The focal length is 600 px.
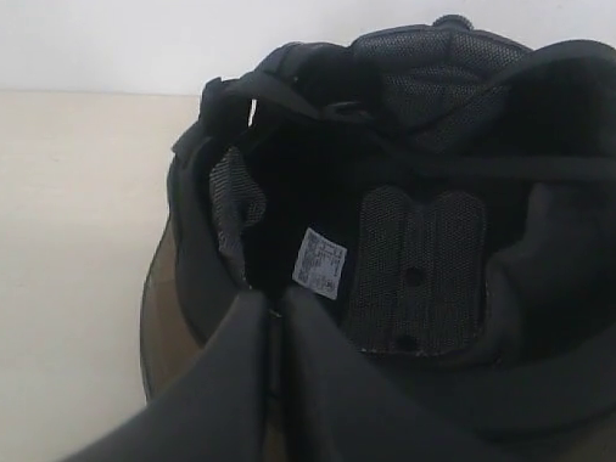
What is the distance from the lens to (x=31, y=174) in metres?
0.495

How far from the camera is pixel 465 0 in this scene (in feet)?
1.939

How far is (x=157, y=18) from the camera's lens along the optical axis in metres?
0.578

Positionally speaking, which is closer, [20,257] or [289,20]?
[20,257]

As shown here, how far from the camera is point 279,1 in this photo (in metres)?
0.572

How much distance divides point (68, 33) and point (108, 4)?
5.5cm

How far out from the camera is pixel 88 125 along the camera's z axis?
577 millimetres

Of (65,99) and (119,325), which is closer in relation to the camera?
(119,325)

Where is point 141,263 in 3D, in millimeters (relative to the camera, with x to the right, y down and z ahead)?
(-116, 22, 414)

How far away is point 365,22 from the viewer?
59.4 cm

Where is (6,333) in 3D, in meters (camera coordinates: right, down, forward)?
(-0.178, 0.061, 0.353)

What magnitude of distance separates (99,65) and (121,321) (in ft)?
1.152

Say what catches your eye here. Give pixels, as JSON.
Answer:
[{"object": "strap", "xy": [571, 169]}]

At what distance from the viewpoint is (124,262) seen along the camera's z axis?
0.414 metres

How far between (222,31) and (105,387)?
389mm

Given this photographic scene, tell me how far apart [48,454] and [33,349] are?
7.1cm

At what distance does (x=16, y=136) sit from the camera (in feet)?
1.798

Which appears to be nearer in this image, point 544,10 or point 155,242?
point 155,242
